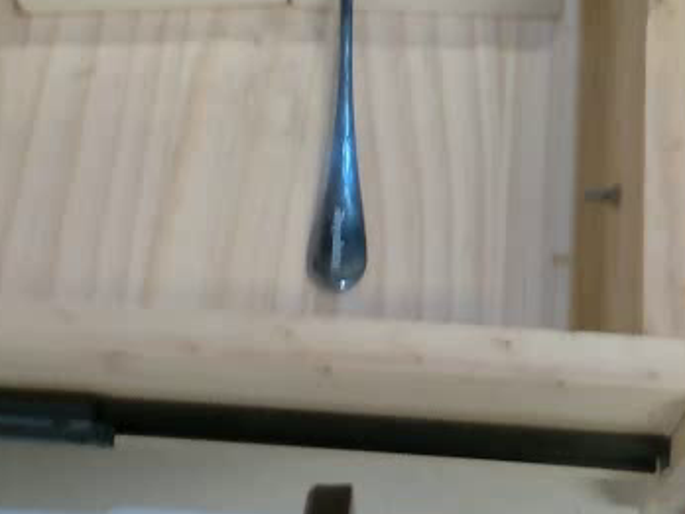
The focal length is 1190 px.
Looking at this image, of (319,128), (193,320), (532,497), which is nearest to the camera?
(193,320)

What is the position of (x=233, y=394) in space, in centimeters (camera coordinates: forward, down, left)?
(34.1, 4.0, 3.1)

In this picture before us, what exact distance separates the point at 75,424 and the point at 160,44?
0.590 ft

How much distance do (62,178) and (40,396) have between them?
123 mm

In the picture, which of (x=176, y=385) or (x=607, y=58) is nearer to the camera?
(x=176, y=385)

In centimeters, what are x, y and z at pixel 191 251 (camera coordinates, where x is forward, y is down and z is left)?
(43.4, -0.2, 5.4)

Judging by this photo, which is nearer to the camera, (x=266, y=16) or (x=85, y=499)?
(x=85, y=499)

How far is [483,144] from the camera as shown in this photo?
0.441 meters

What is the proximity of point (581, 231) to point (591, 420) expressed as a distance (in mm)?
103

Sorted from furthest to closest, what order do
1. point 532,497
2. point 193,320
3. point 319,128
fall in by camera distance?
point 319,128
point 532,497
point 193,320

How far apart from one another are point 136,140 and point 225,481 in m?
0.132

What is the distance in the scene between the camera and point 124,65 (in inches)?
18.42

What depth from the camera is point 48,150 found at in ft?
1.493

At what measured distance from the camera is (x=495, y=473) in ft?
1.353

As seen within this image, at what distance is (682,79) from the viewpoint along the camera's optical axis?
0.342 metres

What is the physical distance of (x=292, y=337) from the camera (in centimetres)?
31.6

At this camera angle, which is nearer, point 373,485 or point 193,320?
point 193,320

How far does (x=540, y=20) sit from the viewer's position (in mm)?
461

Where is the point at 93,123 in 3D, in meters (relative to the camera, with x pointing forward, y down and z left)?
(0.458, -0.050, 0.094)

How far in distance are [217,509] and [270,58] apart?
0.566 ft

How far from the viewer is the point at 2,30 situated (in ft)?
1.571

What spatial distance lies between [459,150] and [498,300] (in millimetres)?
61

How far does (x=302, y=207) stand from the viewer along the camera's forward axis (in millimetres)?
437
